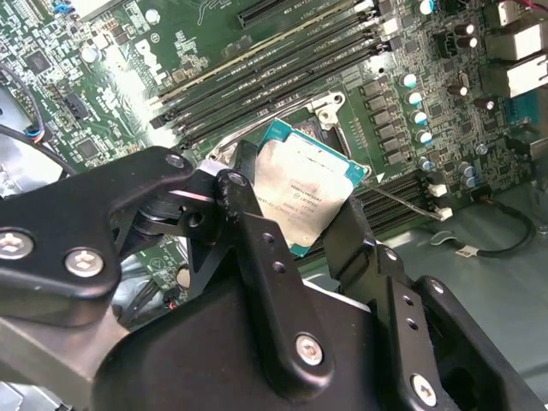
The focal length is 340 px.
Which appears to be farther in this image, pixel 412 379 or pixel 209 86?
pixel 209 86

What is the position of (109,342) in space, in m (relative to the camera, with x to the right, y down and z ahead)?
(-0.030, 0.025, 0.061)

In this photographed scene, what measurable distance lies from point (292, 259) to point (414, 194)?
7.77 inches

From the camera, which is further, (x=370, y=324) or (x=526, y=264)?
(x=526, y=264)

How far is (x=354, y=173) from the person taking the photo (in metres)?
0.145

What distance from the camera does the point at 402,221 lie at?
26.6 centimetres

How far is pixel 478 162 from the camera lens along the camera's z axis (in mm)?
248

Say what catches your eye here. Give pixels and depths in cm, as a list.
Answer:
- cpu (301, 193): 14.7 cm

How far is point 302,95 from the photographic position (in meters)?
0.223

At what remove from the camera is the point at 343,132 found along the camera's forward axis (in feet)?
0.769

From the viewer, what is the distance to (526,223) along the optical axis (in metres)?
0.219

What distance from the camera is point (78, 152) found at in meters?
0.236

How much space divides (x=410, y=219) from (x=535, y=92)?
4.51 inches

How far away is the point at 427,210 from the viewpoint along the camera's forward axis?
0.258 m

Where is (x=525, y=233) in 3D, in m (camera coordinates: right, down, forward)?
(0.163, 0.020, 0.217)

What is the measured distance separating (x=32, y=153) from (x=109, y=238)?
0.233 metres

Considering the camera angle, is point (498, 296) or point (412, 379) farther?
point (498, 296)

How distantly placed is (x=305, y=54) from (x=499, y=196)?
18.3cm
